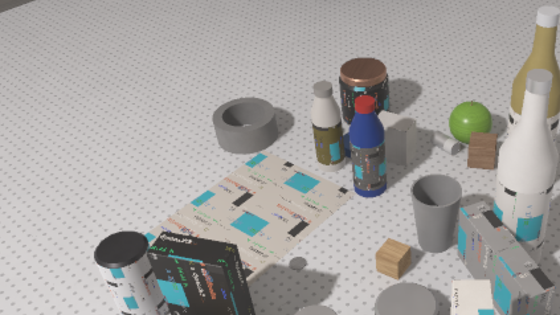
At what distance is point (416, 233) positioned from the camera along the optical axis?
3.224ft

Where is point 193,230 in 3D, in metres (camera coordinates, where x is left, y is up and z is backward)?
(0.131, -0.115, -1.059)

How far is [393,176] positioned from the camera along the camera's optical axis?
1.097 metres

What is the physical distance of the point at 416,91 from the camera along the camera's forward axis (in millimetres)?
1295

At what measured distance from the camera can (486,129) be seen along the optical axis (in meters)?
1.100

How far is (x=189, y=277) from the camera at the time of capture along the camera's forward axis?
785 millimetres

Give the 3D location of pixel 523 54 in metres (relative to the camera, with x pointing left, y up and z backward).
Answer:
(-0.516, 0.223, -1.359)

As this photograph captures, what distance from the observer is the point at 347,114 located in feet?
3.974

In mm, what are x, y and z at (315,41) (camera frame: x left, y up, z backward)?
(-83, 257, -1504)

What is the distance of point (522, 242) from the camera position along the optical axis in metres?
0.853

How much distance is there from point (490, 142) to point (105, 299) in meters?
0.640

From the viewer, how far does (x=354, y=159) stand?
103.2 centimetres

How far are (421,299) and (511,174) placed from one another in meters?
0.202

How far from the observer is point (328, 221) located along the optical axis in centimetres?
103.2
